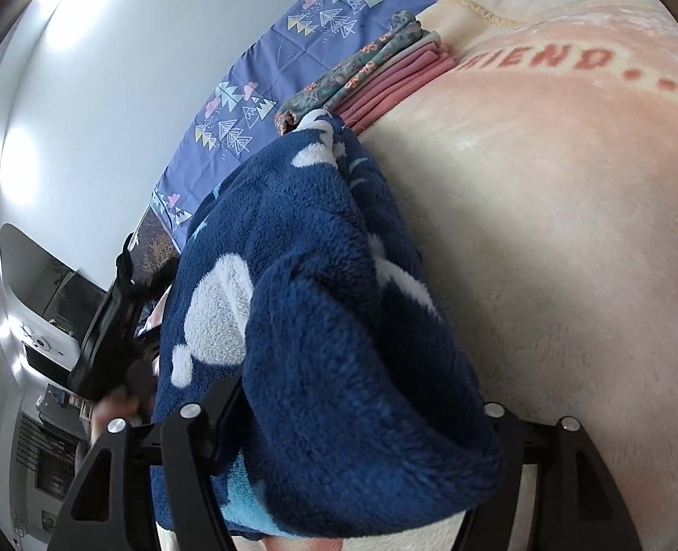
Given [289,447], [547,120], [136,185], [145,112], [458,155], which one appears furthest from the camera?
[136,185]

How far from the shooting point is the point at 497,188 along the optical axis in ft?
0.365

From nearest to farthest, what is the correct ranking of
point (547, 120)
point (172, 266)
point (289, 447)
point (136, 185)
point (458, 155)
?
point (289, 447) < point (547, 120) < point (458, 155) < point (172, 266) < point (136, 185)

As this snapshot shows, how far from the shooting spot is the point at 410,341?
0.078 metres

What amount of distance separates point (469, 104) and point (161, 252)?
145.3 centimetres

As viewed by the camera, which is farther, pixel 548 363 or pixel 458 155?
pixel 458 155

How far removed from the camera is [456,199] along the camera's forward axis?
0.422ft

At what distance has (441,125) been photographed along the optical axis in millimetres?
164

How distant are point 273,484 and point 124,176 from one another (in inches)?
65.12

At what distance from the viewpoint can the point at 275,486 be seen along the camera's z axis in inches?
2.49

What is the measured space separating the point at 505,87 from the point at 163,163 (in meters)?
1.449

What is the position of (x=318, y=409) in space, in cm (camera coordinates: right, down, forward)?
(-0.5, 3.2, 6.3)

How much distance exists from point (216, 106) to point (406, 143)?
3.543ft

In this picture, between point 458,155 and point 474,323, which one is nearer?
point 474,323

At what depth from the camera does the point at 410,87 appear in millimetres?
231

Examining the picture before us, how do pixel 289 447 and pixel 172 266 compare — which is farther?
pixel 172 266

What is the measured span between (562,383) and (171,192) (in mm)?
1399

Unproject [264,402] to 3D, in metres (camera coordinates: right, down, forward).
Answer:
(-0.021, 0.035, 0.071)

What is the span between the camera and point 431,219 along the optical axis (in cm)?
13.6

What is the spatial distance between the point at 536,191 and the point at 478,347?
0.070 metres

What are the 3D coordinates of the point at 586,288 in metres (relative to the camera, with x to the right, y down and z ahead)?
(0.082, 0.004, 0.066)

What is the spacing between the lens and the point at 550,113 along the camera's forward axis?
0.306ft

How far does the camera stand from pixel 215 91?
885mm
